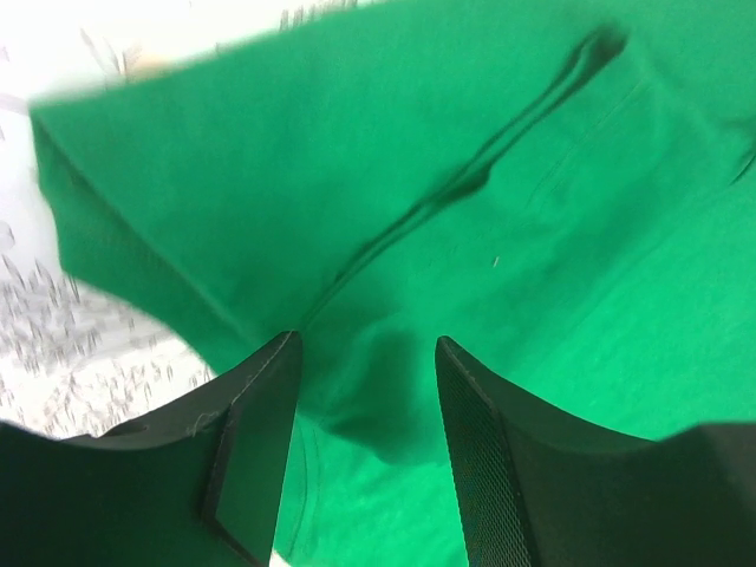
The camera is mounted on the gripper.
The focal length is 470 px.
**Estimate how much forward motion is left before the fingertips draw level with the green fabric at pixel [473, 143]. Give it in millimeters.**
49 mm

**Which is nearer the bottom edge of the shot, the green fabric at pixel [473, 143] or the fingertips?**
the fingertips

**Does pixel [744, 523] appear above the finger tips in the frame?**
no

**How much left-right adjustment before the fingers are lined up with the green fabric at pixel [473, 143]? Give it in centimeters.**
right: 3.5 cm

